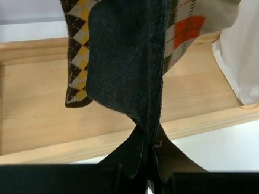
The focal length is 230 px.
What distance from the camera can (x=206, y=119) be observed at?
0.395 meters

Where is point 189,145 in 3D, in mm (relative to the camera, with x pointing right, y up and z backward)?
(111, -90, -418)

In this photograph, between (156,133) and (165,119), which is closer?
(156,133)

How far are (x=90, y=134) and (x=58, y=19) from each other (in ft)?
1.065

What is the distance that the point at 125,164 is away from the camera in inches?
3.16

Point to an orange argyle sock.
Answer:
(198,6)

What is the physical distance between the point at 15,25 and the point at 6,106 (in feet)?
0.719

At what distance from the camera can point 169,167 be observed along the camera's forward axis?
7.6cm

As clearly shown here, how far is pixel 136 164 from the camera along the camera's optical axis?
80 millimetres

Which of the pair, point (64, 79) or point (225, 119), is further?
point (64, 79)

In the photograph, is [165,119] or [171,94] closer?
[165,119]

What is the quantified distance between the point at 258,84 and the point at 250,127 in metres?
0.088

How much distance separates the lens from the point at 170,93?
1.555ft

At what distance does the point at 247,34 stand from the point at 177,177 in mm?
500

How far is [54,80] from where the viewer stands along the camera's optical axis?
46.5 centimetres

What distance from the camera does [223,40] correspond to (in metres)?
0.520

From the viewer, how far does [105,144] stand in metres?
0.358

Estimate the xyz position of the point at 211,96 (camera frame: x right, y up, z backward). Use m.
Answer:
(0.174, 0.002, -0.480)
